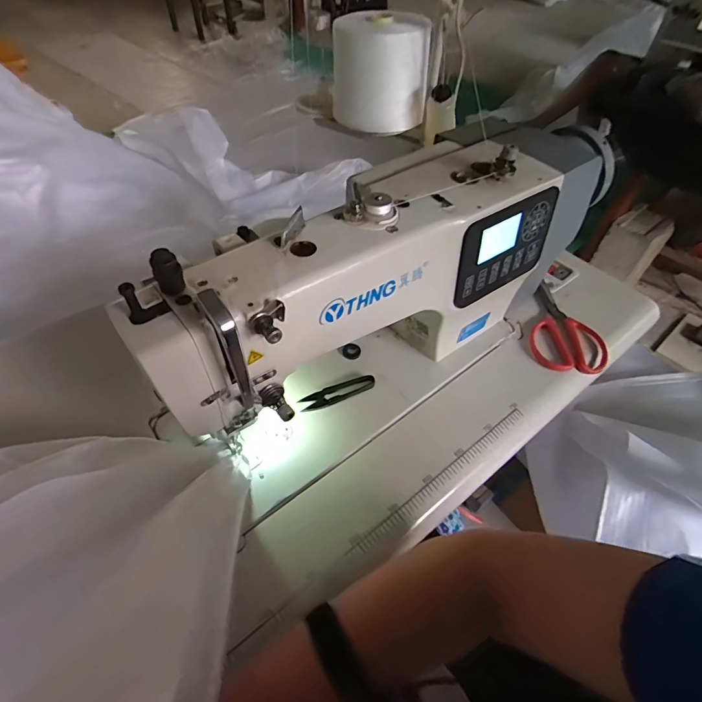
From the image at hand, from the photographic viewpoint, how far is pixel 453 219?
395 millimetres

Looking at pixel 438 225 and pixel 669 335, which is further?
pixel 669 335

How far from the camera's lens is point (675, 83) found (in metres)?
1.200

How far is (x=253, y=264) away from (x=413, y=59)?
576 mm

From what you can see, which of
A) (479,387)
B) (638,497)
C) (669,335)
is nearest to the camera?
(479,387)

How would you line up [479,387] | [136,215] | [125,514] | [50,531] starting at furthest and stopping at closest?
[136,215] → [479,387] → [125,514] → [50,531]

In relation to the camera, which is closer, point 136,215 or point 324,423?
point 324,423

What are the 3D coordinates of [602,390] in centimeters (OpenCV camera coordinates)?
(47.8, 7.6, 79.2)

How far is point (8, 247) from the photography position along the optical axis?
69.7cm

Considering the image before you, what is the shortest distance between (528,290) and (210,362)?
20.70 inches

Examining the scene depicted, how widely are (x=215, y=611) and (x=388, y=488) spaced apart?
206 mm

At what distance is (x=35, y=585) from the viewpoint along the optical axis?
0.325 meters

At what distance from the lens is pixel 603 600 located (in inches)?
10.45

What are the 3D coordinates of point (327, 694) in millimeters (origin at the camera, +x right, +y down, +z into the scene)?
(-15, 224, 273)

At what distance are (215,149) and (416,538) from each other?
2.051 metres

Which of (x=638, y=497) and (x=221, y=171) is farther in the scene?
(x=221, y=171)

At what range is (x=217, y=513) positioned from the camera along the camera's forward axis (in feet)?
1.221

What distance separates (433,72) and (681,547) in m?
0.818

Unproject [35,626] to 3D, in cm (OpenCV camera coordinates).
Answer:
(-23.4, 20.5, 31.0)

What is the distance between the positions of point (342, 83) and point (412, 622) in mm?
817

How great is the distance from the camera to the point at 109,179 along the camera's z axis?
789mm

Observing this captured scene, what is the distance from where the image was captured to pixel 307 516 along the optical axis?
1.408 ft

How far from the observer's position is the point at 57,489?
0.367m
